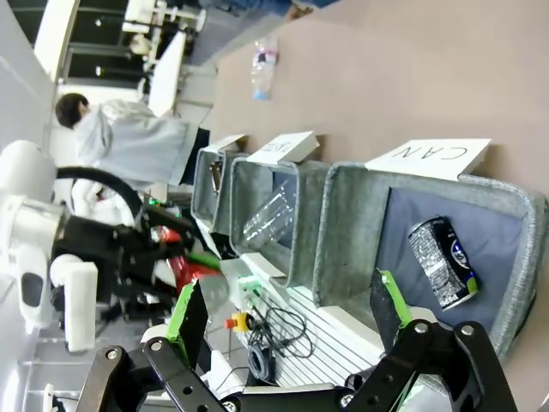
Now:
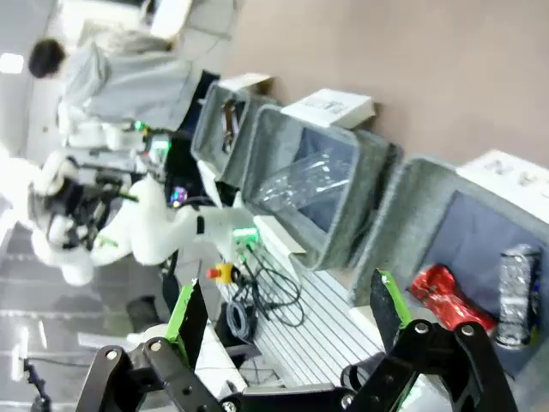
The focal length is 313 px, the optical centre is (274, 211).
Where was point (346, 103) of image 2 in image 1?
[293, 141]
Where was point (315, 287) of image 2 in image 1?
[315, 314]
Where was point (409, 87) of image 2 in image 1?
[342, 114]
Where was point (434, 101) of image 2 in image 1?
[362, 119]
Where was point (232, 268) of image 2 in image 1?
[247, 316]
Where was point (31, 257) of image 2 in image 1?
[63, 339]
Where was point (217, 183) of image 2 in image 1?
[212, 235]
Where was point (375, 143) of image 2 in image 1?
[317, 167]
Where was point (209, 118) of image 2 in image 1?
[202, 181]
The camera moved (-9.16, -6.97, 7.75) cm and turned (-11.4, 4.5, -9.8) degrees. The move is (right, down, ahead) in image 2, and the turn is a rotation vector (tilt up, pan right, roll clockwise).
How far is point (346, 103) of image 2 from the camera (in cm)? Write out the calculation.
Same point in image 1: (293, 141)
Lens distortion: too large to triangulate
Depth ≈ 47.3 cm
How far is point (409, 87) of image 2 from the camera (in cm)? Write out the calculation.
Same point in image 1: (342, 114)
Lens distortion: too large to triangulate
Depth ≈ 43.5 cm
